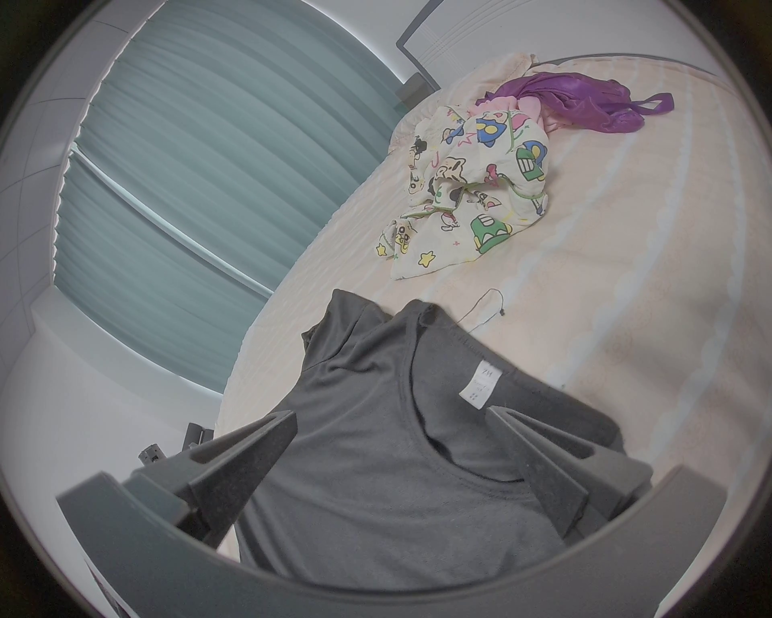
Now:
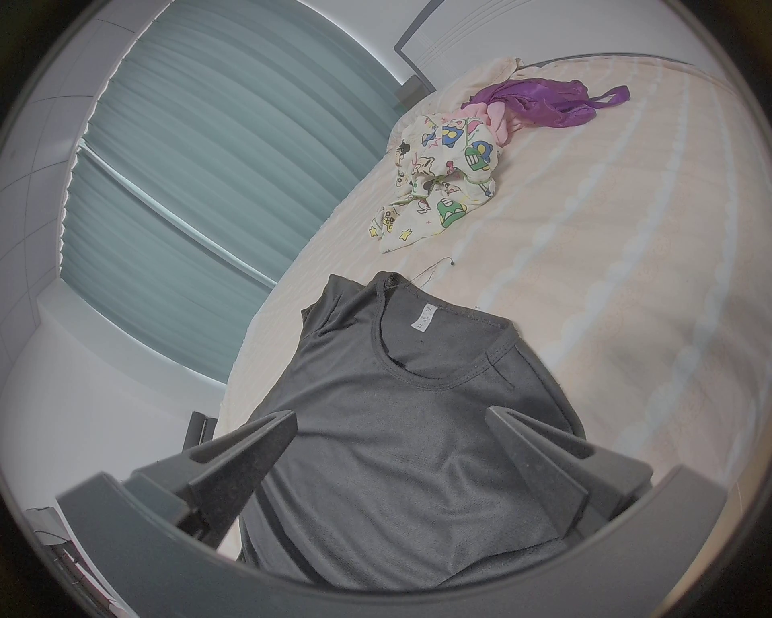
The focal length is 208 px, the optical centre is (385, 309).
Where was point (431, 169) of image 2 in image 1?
[462, 174]
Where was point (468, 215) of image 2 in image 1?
[513, 239]
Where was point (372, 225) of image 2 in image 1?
[381, 242]
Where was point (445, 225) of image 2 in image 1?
[482, 250]
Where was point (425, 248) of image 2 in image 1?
[455, 280]
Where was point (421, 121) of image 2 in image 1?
[442, 113]
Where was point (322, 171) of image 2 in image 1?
[320, 174]
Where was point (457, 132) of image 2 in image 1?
[498, 127]
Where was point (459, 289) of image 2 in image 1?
[516, 355]
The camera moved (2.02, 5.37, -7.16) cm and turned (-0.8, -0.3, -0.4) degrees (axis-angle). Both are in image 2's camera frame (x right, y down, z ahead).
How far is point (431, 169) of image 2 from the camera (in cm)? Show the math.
In image 1: (462, 174)
Lens distortion: too large to triangulate
Estimated depth ≈ 26.6 cm
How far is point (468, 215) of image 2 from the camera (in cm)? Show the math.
In image 1: (513, 239)
Lens distortion: too large to triangulate
Estimated depth ≈ 25.4 cm
